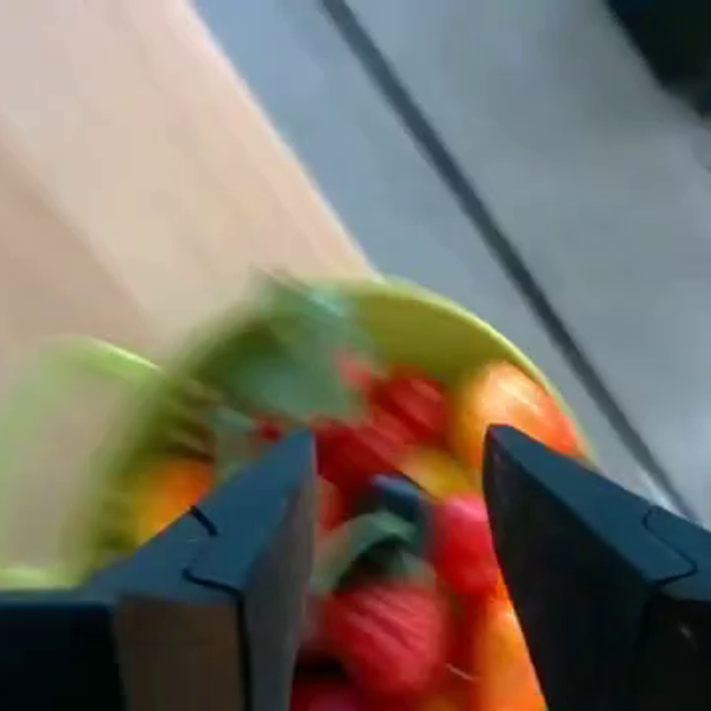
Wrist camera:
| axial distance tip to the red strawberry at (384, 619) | 0.017m. |
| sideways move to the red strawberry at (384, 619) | 0.004m left. |
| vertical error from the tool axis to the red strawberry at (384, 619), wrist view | 0.050m down. |
